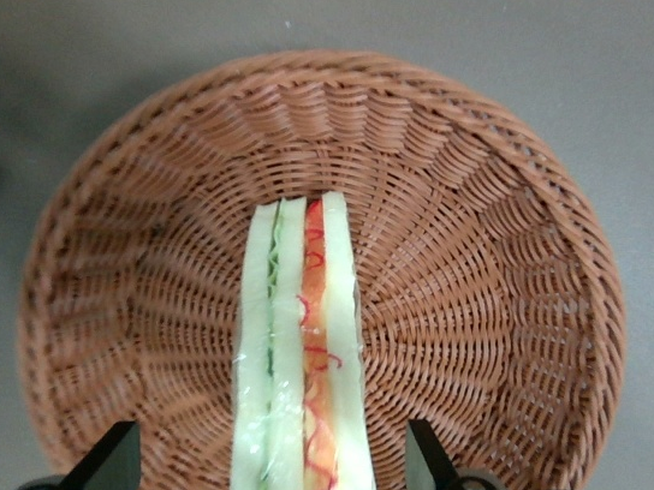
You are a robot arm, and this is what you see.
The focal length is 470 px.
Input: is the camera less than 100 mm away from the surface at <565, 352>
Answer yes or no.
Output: no
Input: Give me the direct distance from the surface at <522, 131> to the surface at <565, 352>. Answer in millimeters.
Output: 115
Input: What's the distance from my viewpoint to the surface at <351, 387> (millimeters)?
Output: 195
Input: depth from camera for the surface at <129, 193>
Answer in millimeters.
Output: 233
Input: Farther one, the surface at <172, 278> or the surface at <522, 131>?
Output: surface at <172, 278>
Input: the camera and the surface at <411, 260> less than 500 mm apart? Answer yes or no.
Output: yes
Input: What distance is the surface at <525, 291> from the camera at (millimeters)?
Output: 249
